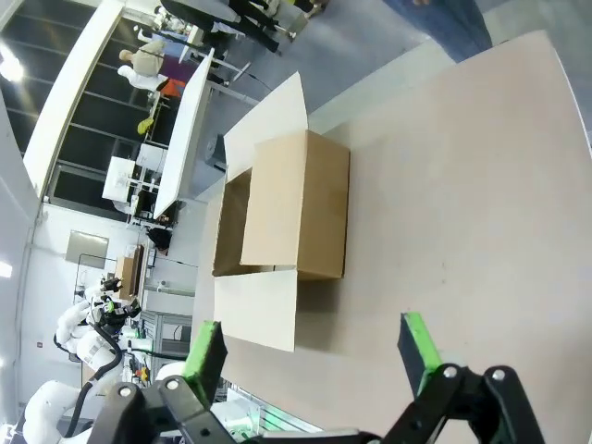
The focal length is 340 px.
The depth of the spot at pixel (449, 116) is 47.6 cm.
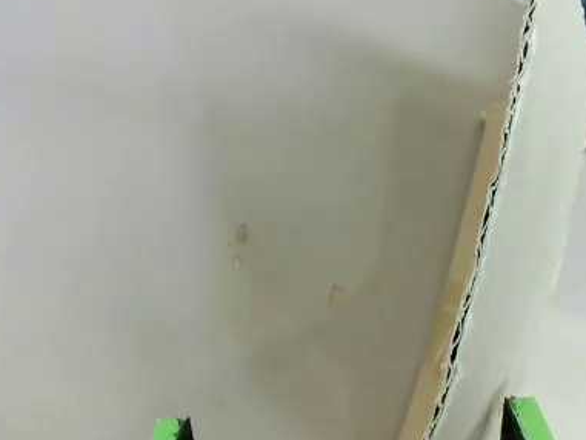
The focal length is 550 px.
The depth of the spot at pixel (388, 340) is 28.8 cm.
